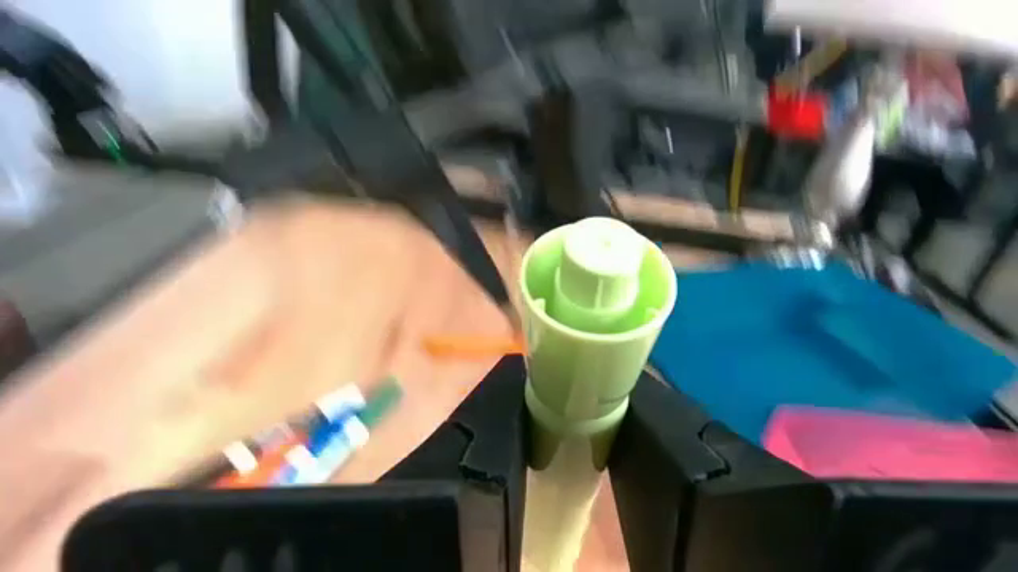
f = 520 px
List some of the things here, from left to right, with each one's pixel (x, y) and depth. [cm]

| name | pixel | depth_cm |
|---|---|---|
| blue marker | [330, 407] | 35.4 |
| orange marker | [439, 347] | 43.2 |
| blue cloth | [746, 340] | 50.8 |
| pink cloth | [821, 442] | 31.6 |

